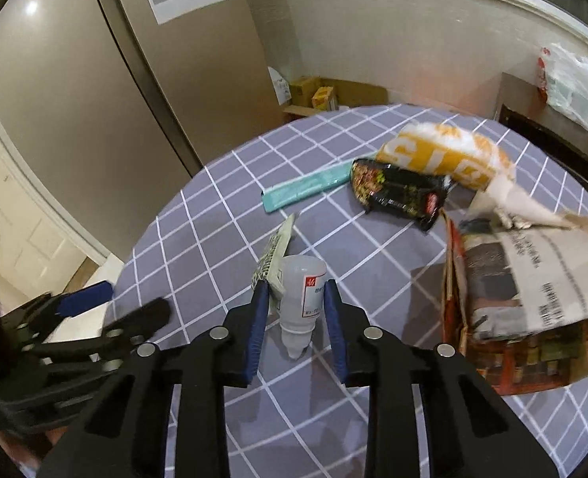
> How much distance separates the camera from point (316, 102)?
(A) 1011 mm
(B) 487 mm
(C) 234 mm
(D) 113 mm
(A) 1011 mm
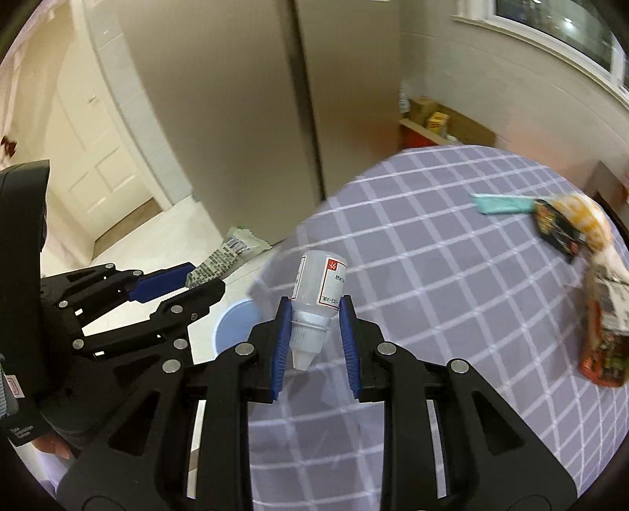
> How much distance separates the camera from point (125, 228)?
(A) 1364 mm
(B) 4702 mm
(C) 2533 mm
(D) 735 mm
(A) 1364 mm
